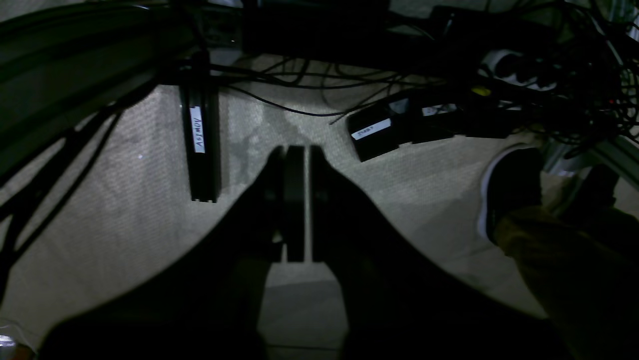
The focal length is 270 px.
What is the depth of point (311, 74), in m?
0.519
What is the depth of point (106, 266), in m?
0.705
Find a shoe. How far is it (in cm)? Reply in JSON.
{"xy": [509, 185], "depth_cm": 60.3}
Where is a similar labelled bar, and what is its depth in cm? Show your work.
Pixel: (199, 140)
Edges: (184, 129), (218, 126)
Size in pixels = sqrt((218 - 184)^2 + (129 - 126)^2) = 34 px
Physical size ≈ 6.4 cm
Depth = focal length * physical size / size in pixels = 270 * 6.4 / 34 = 50.8 cm
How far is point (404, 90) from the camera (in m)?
0.524
